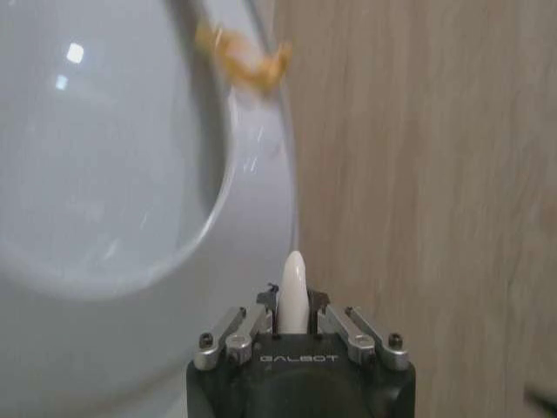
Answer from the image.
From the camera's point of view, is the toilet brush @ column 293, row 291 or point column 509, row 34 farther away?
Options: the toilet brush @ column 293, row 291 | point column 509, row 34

point column 509, row 34

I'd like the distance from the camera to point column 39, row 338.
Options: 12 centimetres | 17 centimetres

17 centimetres

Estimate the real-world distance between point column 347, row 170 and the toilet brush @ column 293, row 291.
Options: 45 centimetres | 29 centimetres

45 centimetres

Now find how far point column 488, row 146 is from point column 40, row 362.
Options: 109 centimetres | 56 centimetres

56 centimetres

